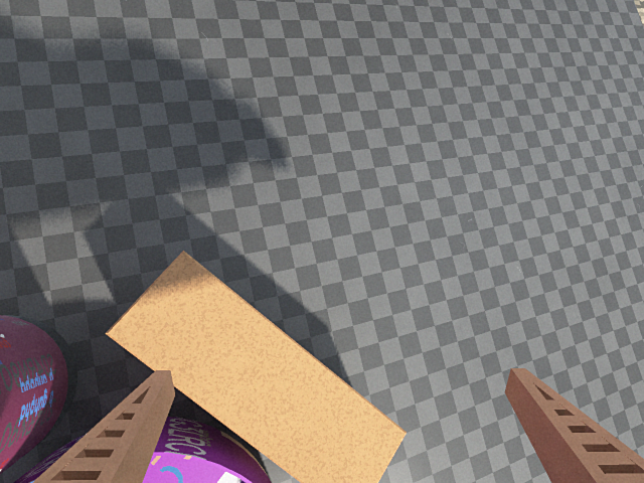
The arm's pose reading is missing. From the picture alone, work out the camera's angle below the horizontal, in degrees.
69 deg.
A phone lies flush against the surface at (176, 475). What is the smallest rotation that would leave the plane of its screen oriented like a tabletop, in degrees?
0 deg.
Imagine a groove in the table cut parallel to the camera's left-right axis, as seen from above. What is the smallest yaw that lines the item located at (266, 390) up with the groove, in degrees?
38 deg.
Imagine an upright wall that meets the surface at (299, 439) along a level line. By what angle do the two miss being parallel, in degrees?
90 deg.
